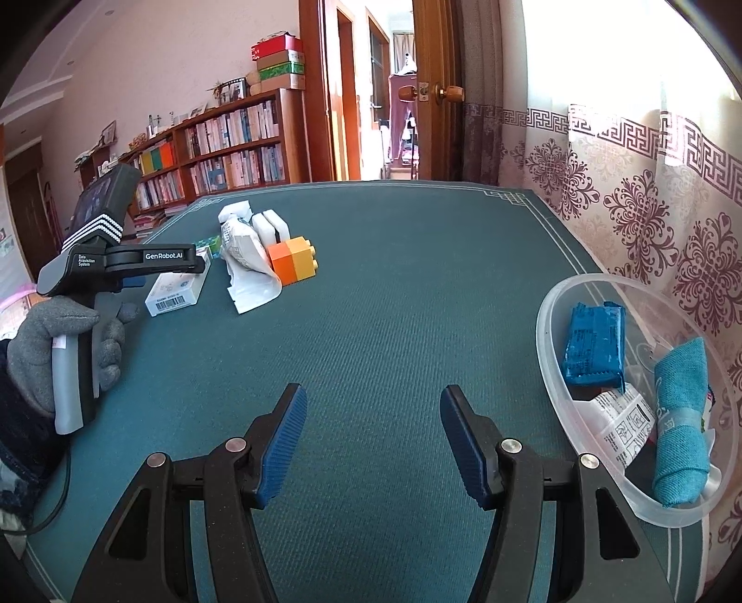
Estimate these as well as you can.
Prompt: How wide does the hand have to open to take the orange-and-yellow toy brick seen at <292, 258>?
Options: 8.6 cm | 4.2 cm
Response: 4.2 cm

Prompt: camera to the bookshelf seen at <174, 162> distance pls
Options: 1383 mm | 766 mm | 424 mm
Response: 1383 mm

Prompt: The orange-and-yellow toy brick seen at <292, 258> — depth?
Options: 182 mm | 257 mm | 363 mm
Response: 257 mm

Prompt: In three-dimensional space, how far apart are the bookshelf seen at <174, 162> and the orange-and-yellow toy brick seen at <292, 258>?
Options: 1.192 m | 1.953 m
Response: 1.953 m

